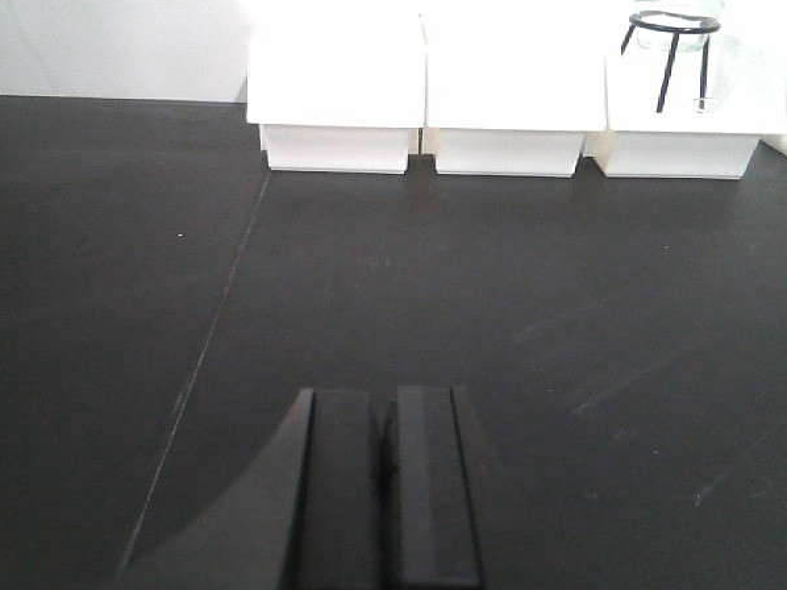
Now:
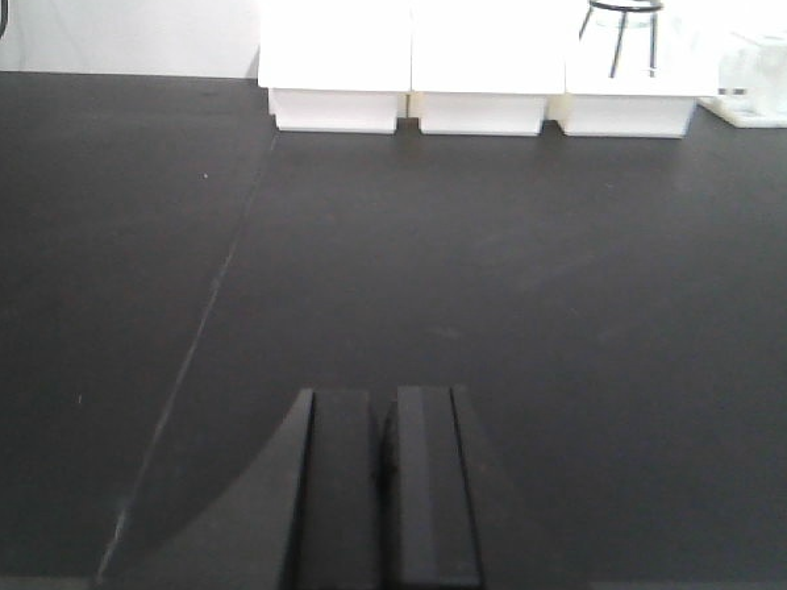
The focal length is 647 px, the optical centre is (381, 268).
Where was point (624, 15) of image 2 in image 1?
[673, 36]
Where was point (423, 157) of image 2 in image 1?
[438, 200]
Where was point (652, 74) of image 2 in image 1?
[703, 105]
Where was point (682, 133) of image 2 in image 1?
[740, 174]
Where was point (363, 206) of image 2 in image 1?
[371, 276]
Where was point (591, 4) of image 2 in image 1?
[633, 22]
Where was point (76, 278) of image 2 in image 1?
[4, 394]
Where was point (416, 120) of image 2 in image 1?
[431, 157]
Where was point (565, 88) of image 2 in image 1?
[606, 124]
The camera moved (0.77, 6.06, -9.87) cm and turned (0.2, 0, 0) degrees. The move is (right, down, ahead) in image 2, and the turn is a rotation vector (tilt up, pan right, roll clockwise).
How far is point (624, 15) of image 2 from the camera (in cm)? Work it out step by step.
In image 1: (673, 36)
Lens distortion: small
With the camera's turn undone = (673, 36) rotated by (-0.2, 0, 0) degrees = (673, 39)
Shift in x = 673 - 624 = 49 px
Pixels from centre = 673 - 381 = 292 px
Depth = (focal length × move right - pixels from centre × move ahead) / shift = (647 × 0.77 - 292 × (-9.87)) / 49 = (498.19 - (-2882.04)) / 49 = 3380.23 / 49 = 69.0 cm
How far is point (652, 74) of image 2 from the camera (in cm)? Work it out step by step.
In image 1: (703, 105)
Lens distortion: small
With the camera's turn undone = (703, 105) rotated by (-0.2, 0, 0) degrees = (703, 107)
Shift in x = 703 - 652 = 51 px
Pixels from centre = 703 - 381 = 322 px
Depth = (focal length × move right - pixels from centre × move ahead) / shift = (647 × 0.77 - 322 × (-9.87)) / 51 = (498.19 - (-3178.14)) / 51 = 3676.33 / 51 = 72.1 cm
